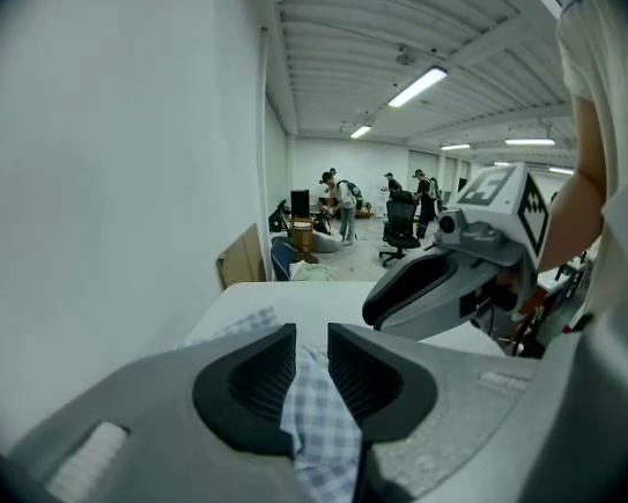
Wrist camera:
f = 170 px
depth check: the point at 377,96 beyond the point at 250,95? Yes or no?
Yes.
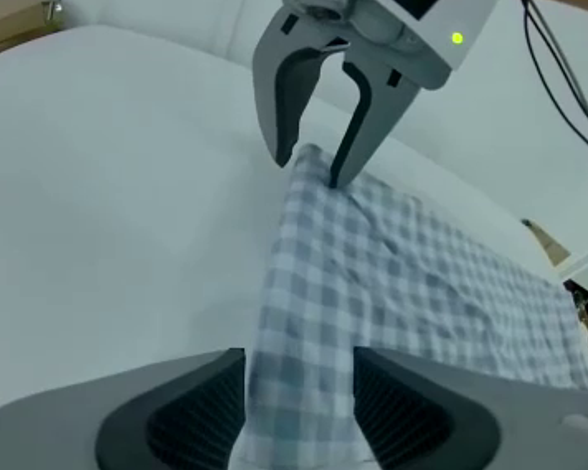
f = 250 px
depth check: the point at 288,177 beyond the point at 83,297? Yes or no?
Yes.
